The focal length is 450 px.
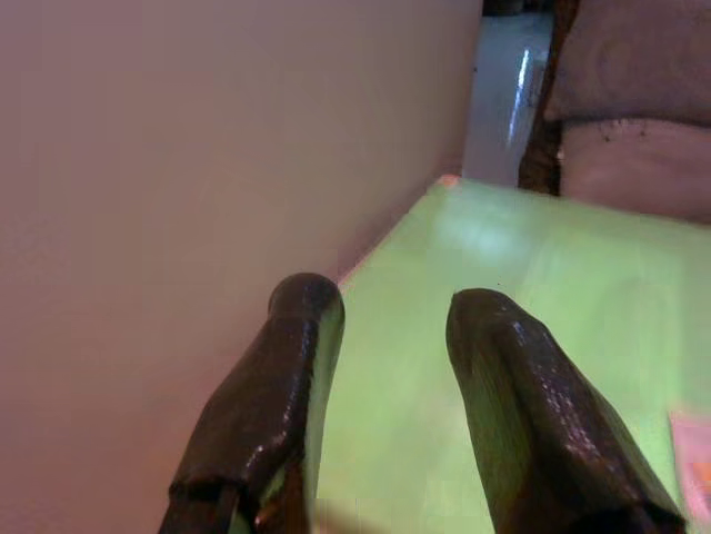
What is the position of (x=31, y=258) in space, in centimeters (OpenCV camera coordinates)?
(-16.2, -0.5, 21.8)

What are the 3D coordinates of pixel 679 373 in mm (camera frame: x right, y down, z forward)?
(233, 77, 328)

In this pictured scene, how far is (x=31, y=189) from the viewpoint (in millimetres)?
209

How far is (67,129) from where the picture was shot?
0.700ft

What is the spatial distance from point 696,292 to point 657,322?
0.07 meters

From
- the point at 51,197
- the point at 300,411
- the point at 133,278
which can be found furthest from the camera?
the point at 133,278

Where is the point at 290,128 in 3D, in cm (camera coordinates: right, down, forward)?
(-5.6, -11.0, 35.3)

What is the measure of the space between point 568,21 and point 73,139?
32.99 inches

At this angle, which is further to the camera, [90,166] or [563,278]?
[563,278]

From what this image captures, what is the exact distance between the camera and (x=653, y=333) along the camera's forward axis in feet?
1.19

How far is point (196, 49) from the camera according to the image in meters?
0.26

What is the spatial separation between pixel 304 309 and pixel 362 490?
21.2 centimetres

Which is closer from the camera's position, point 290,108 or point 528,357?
point 528,357

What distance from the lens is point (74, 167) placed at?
0.22 meters

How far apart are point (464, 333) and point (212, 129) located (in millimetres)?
253

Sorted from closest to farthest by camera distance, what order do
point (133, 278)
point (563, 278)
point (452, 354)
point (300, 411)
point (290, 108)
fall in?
point (300, 411), point (452, 354), point (133, 278), point (290, 108), point (563, 278)

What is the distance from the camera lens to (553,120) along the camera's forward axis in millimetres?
820

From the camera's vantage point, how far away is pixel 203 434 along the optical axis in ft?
0.20

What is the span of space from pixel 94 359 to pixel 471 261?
0.33m

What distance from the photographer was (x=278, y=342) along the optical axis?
0.07 metres

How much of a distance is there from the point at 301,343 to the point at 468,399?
0.131ft

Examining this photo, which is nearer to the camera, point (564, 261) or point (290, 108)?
point (290, 108)

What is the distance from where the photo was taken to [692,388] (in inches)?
12.43
